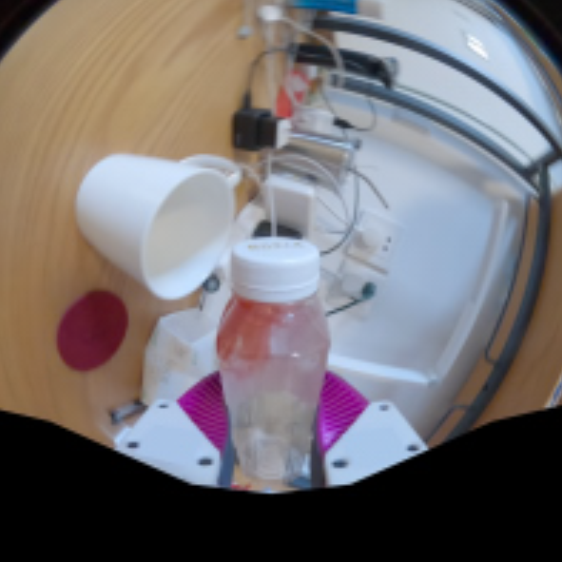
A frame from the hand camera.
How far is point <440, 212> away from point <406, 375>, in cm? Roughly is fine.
The 3D distance between point <440, 212> and point <406, 375> comes to 28 cm.
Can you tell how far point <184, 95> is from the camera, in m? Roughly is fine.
The z-distance from the camera to point <184, 95> is 0.15 m.
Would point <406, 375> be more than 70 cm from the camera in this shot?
no
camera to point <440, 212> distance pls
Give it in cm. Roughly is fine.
Along the camera's viewing axis, point <440, 212> is 37 cm out.
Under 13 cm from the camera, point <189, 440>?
yes
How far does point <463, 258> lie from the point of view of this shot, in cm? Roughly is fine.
In this image, the depth of point <463, 258> is roughly 36 cm.
